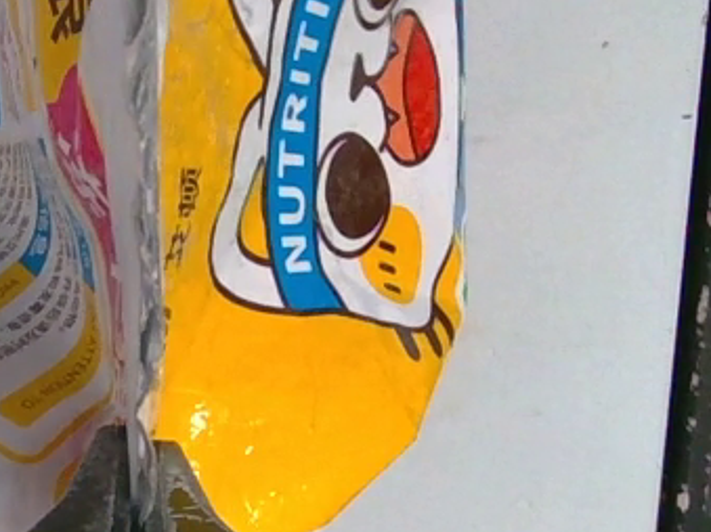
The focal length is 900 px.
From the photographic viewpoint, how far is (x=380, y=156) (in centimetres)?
20.7

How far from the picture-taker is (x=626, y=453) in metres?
0.389

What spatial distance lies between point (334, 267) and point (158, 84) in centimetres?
6.5

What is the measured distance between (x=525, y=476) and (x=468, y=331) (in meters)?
0.064

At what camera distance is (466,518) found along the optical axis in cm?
38.7

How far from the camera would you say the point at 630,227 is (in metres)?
0.387

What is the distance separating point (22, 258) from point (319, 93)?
0.266 ft

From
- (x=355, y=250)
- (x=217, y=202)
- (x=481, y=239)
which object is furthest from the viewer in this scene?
(x=481, y=239)

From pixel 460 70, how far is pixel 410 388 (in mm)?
84

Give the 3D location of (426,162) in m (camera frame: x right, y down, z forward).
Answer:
(0.015, -0.024, 0.223)

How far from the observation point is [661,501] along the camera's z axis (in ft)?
1.282

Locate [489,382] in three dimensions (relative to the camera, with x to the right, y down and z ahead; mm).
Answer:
(52, 48, 386)

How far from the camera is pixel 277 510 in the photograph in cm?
16.6

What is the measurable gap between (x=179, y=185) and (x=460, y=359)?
0.826ft

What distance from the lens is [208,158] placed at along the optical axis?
155mm

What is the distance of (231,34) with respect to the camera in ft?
0.514

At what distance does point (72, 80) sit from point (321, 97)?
55 millimetres

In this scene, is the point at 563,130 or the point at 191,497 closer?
the point at 191,497

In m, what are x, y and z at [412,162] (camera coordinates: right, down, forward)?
(0.011, -0.023, 0.217)

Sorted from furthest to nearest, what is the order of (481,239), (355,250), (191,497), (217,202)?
(481,239) > (355,250) > (217,202) > (191,497)

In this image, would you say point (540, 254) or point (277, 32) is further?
point (540, 254)

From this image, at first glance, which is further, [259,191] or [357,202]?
[357,202]

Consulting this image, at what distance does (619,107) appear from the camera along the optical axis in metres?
0.385
